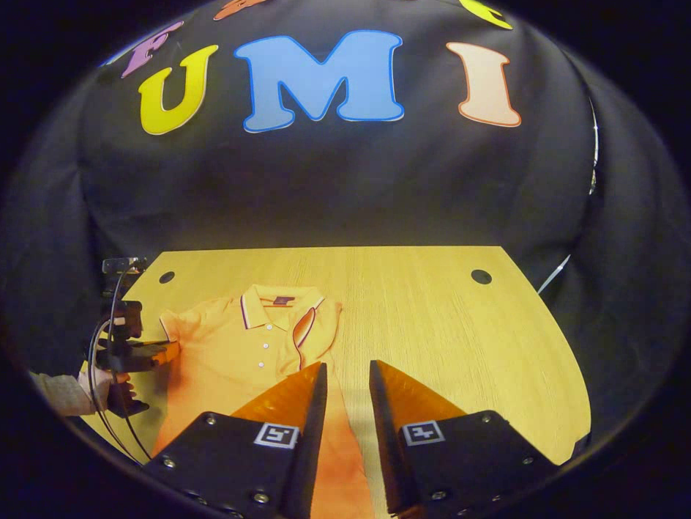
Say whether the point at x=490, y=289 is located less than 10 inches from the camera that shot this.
no
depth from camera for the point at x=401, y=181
Estimated at 20.7 inches.
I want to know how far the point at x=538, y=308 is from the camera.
14.8 inches.
